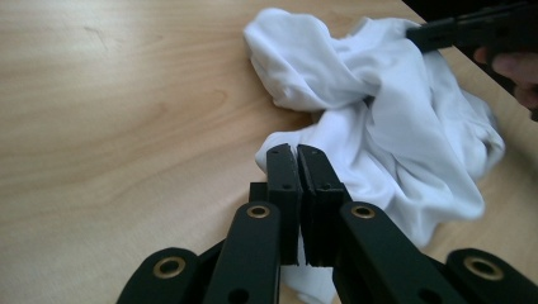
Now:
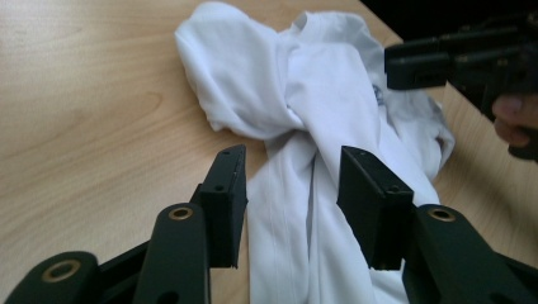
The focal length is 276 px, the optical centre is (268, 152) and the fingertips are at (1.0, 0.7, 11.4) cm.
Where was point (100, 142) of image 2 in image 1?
[179, 130]
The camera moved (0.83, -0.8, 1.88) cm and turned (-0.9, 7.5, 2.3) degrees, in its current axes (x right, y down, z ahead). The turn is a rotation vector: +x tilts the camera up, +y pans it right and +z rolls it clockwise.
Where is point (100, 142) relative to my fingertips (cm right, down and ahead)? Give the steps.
Same point in image 1: (179, 130)
Lens distortion: small
With the camera's turn undone = (179, 130) rotated by (0.9, -7.5, -2.3) degrees = (136, 129)
Shift in x = 136 - 100 = 36 px
Pixels from centre = 136 - 268 = -132 px
Depth = (focal length · move right - pixels from centre · move ahead) / shift = (276 · 0.83 - (-132) · 1.88) / 36 = (229.08 - (-248.16)) / 36 = 477.24 / 36 = 13.3 cm
Right of the camera = (x - centre x) · depth / focal length = (100 - 268) · 13.3 / 276 = -8.1 cm
Down from the camera = (y - centre y) · depth / focal length = (142 - 152) · 13.3 / 276 = -0.5 cm
Offset = (right, down, depth) - fingertips = (-8.1, -0.5, 13.3) - (1.0, 0.7, 11.4) = (-9.1, -1.2, 1.9) cm
Between the fingers? no
